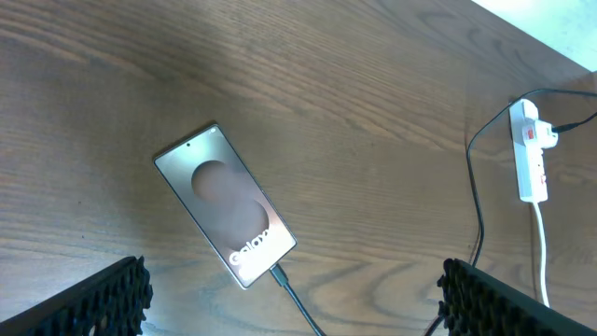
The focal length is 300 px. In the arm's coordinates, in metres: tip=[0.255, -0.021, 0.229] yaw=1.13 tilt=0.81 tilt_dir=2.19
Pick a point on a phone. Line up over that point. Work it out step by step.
Phone: at (222, 197)
Going straight down, the gripper lands at: (189, 249)
Offset right in the image ≈ 0.029 m
Offset up in the image ≈ 0.055 m
Image right, in the arm's axes = (cos(yaw), sin(yaw)) = (cos(1.13), sin(1.13)) = (0.427, 0.904)
Image up, in the arm's axes = (-sin(yaw), cos(yaw)) = (-0.904, 0.427)
Move = offset right × image right + offset up × image up = 0.029 × (0.427, 0.904) + 0.055 × (-0.904, 0.427) = (-0.037, 0.050) m
Target = tip + move = (0.255, -0.021) + (-0.037, 0.050) = (0.218, 0.029) m
Distance to move = √((-0.037)² + 0.050²) = 0.062 m
Lined up to begin with (within 0.02 m)? 0.062 ≥ 0.02, so no
